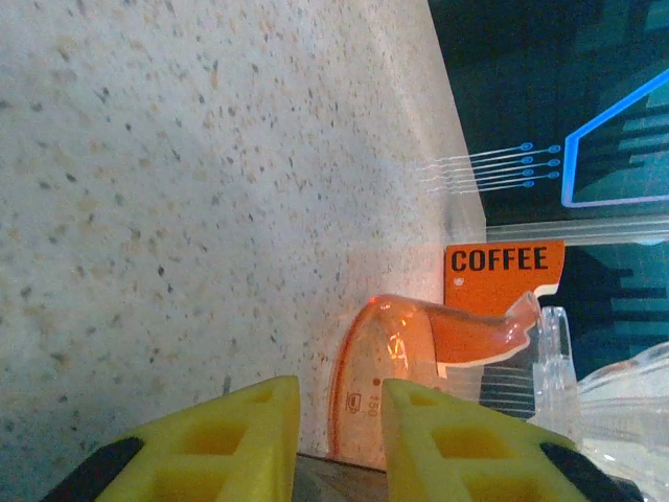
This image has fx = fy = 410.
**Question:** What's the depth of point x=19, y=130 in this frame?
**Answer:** I'd estimate 2.9in.

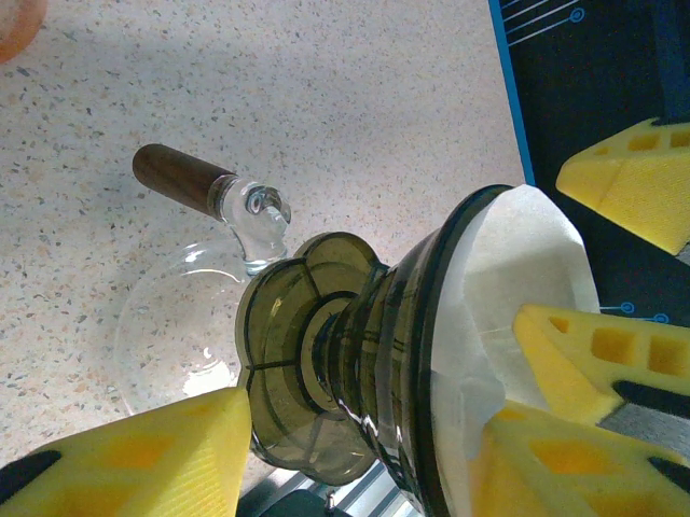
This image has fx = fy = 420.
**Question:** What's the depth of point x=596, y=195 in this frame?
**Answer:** I'd estimate 6.8in.

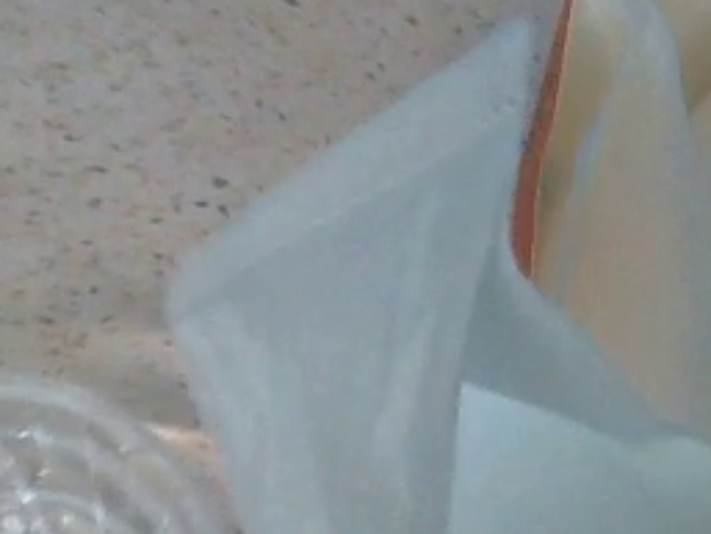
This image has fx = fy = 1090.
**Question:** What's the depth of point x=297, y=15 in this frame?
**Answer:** I'd estimate 14.4in.

